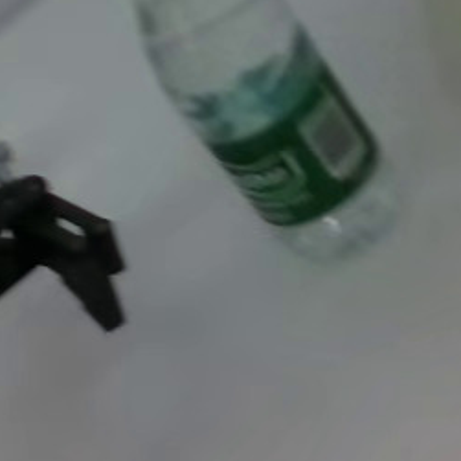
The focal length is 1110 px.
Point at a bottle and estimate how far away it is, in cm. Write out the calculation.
Position in the image: (256, 112)
Endpoints: (181, 114), (306, 31)
Size in pixels = sqrt((306 - 181)**2 + (114 - 31)**2) = 150 px
Physical size ~ 6.0 cm
Distance from the camera = focal length * physical size / size in pixels = 1110 * 6.0 / 150 = 44.4 cm
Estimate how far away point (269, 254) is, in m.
0.512
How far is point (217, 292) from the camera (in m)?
0.512
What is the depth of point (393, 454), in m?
0.386
